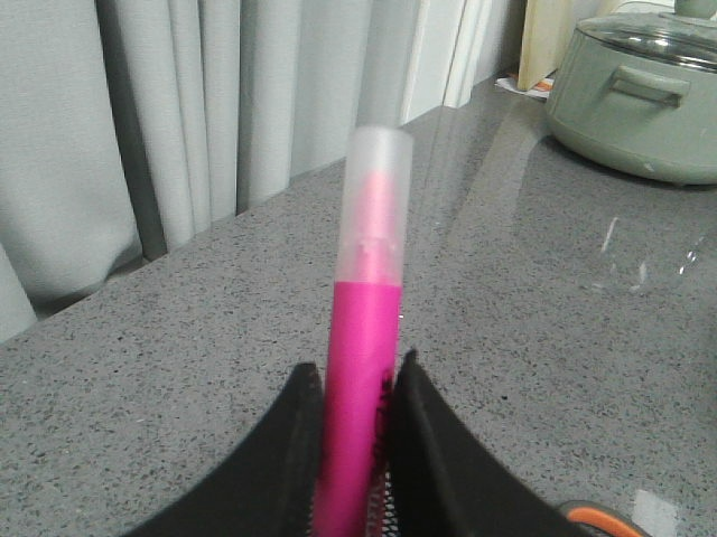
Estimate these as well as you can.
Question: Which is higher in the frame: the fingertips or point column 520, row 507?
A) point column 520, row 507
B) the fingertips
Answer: B

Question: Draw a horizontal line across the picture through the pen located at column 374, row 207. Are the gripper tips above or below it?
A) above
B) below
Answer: B

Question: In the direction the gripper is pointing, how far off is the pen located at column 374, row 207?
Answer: 0.5 inches

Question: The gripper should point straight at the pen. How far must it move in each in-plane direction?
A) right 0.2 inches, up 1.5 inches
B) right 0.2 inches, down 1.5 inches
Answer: A

